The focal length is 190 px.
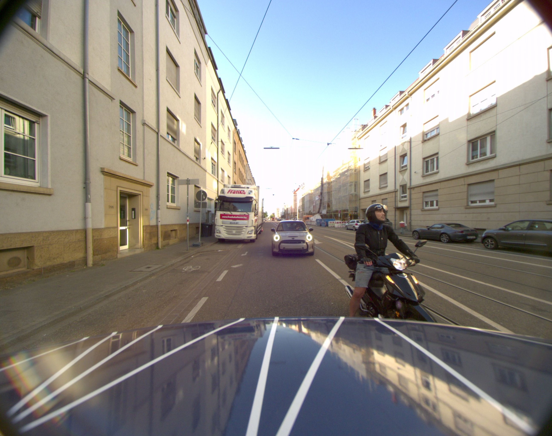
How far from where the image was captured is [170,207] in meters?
10.8

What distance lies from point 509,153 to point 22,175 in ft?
71.4

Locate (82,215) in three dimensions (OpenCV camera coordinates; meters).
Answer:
(-5.43, -0.12, 5.40)

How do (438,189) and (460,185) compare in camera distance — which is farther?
(438,189)

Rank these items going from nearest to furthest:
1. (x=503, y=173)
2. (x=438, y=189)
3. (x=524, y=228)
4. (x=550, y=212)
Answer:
(x=524, y=228) → (x=550, y=212) → (x=503, y=173) → (x=438, y=189)

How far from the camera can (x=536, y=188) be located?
10.7 metres

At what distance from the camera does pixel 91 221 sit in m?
5.78

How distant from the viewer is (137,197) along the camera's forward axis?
777 centimetres

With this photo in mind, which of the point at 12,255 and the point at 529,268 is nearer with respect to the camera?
the point at 12,255

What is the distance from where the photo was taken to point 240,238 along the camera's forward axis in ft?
37.7

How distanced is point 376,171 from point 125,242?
2814 centimetres

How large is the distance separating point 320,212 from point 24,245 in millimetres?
53916

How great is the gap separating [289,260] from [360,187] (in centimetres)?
2754

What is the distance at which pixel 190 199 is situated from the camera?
13097mm

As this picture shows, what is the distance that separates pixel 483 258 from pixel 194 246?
12.7 meters

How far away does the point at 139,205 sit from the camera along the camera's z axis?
788 cm

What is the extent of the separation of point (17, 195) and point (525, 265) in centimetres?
1454

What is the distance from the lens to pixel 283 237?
27.1 ft

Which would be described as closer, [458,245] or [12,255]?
[12,255]

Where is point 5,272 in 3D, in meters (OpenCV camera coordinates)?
(-5.60, 1.07, 4.00)

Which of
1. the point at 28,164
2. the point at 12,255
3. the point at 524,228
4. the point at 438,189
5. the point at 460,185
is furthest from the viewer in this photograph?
the point at 438,189

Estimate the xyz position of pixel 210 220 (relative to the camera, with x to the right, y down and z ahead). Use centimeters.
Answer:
(-645, -1, 1887)

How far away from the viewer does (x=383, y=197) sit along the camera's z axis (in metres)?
24.9
